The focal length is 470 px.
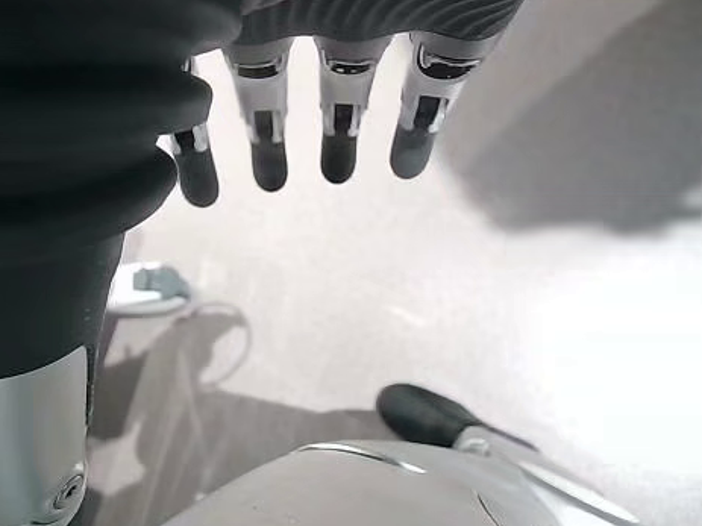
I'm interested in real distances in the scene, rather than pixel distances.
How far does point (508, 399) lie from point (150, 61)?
586 mm

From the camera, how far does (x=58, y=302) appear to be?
6.1cm

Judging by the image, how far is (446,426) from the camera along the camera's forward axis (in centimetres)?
56.3

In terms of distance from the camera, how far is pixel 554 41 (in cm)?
60.3

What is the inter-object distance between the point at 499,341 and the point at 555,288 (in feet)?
0.294

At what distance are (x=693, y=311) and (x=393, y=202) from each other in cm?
34.8

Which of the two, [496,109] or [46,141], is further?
[496,109]

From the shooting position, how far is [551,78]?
0.600 metres

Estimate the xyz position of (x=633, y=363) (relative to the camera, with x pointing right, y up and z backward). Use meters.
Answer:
(0.307, -0.109, -0.550)

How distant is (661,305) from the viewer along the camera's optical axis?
0.551m

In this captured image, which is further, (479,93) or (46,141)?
(479,93)

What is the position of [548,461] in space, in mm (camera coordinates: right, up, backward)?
(216, -219, -550)

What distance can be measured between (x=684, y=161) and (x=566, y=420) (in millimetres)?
321

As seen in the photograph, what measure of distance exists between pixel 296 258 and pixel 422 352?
0.688ft

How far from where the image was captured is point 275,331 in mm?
650

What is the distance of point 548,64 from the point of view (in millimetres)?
602

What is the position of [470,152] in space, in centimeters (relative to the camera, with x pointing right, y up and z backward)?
(15.2, 14.2, -61.3)

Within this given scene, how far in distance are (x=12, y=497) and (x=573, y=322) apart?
584 millimetres

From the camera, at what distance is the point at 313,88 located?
26.53 inches

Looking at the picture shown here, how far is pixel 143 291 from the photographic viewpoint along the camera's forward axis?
66.3 cm
